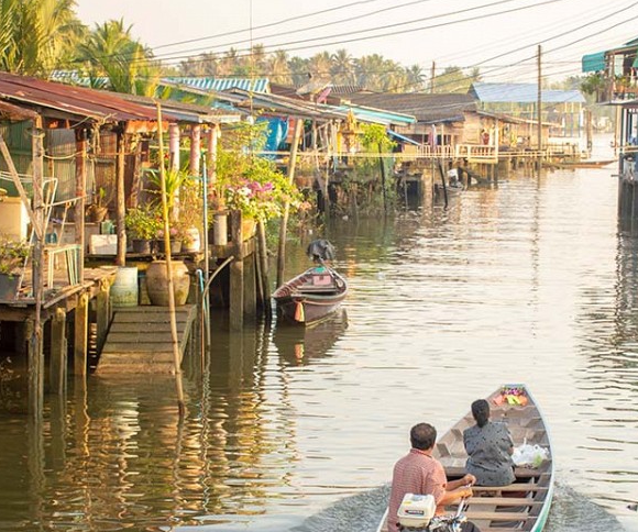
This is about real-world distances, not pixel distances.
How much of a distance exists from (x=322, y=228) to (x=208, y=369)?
28968 millimetres

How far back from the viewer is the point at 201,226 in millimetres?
23109

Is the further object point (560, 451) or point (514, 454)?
point (560, 451)

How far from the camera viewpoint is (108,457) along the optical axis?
50.8 ft

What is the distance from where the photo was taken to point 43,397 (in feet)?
59.5

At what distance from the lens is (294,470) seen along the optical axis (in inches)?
595

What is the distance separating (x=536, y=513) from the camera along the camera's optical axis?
38.9 ft

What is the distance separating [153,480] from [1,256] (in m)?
3.62

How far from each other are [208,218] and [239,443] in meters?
8.76

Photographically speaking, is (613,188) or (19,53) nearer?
(19,53)

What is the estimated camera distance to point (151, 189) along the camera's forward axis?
25.8 metres

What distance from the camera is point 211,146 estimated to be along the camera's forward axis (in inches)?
1075

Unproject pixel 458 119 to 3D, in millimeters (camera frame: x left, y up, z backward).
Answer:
(-7788, 8177, -78858)

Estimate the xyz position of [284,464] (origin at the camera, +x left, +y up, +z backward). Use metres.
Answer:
(0.39, -2.22, -15.43)

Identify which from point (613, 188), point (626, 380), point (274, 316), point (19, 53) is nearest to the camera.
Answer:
point (626, 380)

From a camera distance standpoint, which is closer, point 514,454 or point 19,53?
point 514,454

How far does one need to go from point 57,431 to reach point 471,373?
713 cm

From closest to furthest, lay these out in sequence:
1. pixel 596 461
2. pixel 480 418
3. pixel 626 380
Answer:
pixel 480 418 → pixel 596 461 → pixel 626 380

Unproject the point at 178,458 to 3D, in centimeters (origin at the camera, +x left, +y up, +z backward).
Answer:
(158, -218, -1559)

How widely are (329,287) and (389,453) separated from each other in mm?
10866

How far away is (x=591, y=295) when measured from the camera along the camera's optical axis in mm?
31100

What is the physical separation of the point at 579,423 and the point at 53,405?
6.73 m

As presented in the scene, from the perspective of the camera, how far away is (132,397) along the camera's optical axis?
1890 centimetres
